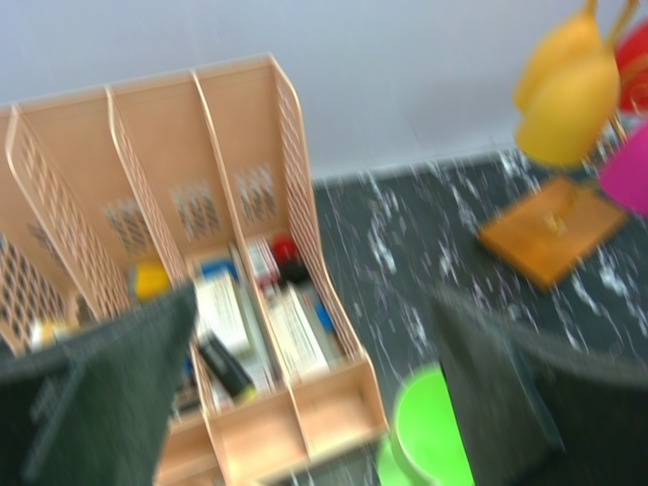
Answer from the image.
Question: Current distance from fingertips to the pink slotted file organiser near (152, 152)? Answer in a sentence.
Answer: I estimate 35.3 cm.

